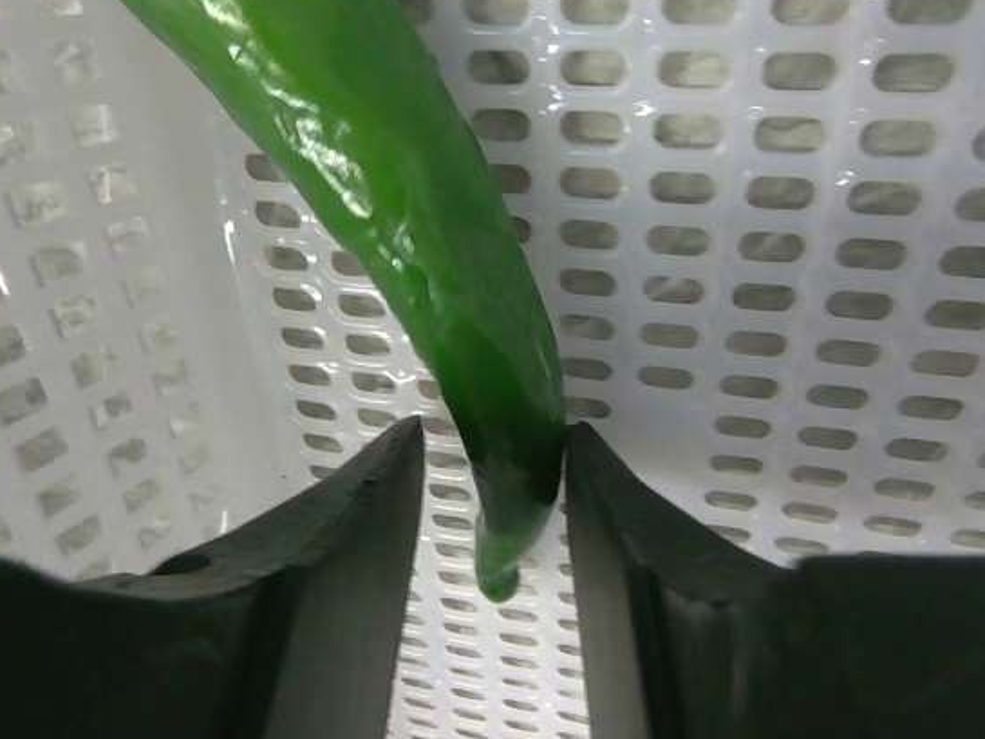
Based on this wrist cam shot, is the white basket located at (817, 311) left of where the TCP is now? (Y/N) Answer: N
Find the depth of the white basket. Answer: about 125 millimeters
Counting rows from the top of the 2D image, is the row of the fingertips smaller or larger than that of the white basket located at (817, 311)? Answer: larger
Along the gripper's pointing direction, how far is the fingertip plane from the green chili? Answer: about 12 millimeters
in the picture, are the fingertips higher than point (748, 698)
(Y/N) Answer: Y
